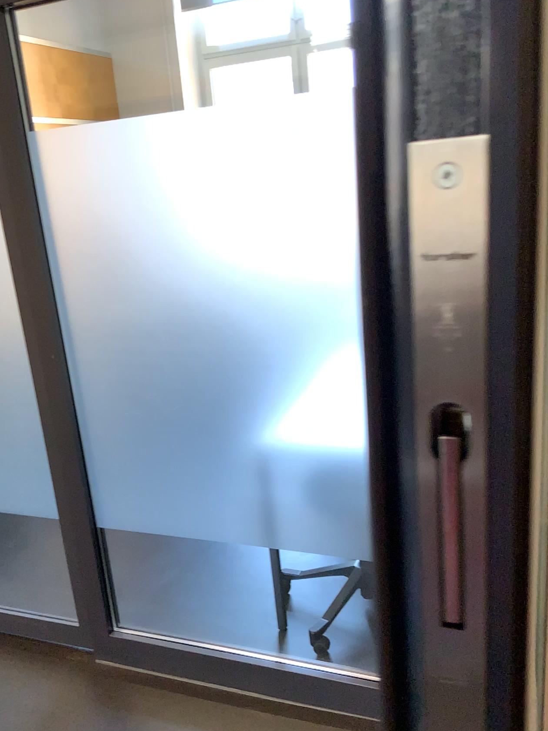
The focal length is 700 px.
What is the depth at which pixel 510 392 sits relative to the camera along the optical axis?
284mm

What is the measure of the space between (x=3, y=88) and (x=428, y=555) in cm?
200

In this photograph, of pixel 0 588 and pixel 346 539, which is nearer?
pixel 346 539

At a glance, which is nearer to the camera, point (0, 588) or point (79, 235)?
point (79, 235)

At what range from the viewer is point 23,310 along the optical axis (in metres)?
2.11

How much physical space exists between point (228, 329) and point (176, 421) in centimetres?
34

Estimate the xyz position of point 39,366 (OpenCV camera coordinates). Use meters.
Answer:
(-0.73, 0.00, 2.17)

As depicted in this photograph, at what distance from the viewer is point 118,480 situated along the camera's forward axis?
2.20 metres

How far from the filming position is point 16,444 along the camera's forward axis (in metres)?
2.37

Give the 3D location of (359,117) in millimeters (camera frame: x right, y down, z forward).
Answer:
(35, -100, 283)

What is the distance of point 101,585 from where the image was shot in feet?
7.87

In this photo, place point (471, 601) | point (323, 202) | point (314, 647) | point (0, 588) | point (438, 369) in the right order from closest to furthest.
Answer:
point (438, 369), point (471, 601), point (323, 202), point (314, 647), point (0, 588)

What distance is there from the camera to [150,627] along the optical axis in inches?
101

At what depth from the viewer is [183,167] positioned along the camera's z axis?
1815mm

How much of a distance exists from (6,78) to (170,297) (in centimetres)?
75

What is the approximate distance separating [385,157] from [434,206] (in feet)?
0.09

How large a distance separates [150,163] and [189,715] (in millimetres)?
1627

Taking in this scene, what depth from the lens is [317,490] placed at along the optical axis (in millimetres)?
1943

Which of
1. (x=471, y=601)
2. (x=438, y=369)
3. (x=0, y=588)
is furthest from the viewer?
(x=0, y=588)

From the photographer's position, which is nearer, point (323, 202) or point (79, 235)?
point (323, 202)

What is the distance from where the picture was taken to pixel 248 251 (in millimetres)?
1817

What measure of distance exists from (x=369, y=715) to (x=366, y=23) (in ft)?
6.98

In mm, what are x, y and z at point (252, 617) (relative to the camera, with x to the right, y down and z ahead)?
(-82, 937, 2571)
